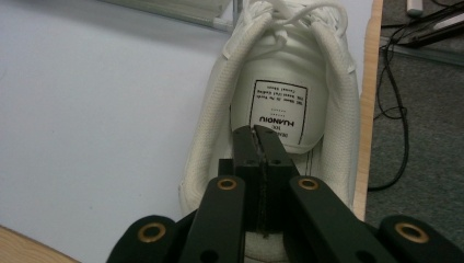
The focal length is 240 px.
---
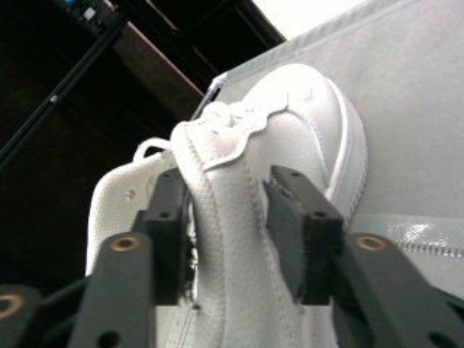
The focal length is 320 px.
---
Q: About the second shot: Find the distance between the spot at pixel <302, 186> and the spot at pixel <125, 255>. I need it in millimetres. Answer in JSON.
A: {"estimate_mm": 53}
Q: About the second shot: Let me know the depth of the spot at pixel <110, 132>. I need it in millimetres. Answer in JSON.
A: {"estimate_mm": 1206}
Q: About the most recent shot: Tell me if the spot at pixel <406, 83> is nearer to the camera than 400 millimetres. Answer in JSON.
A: {"estimate": true}
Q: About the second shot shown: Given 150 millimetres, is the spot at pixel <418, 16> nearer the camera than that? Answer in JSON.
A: {"estimate": false}
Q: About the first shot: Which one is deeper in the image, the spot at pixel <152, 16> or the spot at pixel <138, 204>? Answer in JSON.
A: {"estimate": "spot at pixel <152, 16>"}
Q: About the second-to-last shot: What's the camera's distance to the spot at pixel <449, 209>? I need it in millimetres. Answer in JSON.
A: {"estimate_mm": 773}
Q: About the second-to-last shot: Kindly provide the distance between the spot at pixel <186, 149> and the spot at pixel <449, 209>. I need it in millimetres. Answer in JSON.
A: {"estimate_mm": 972}
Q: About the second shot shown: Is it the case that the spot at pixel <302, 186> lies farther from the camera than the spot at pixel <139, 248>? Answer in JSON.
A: {"estimate": true}
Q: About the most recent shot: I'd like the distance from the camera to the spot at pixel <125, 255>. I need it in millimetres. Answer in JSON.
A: {"estimate_mm": 65}
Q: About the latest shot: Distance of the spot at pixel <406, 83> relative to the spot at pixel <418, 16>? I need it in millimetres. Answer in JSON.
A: {"estimate_mm": 67}
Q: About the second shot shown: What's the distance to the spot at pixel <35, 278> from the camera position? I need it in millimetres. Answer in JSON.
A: {"estimate_mm": 1047}
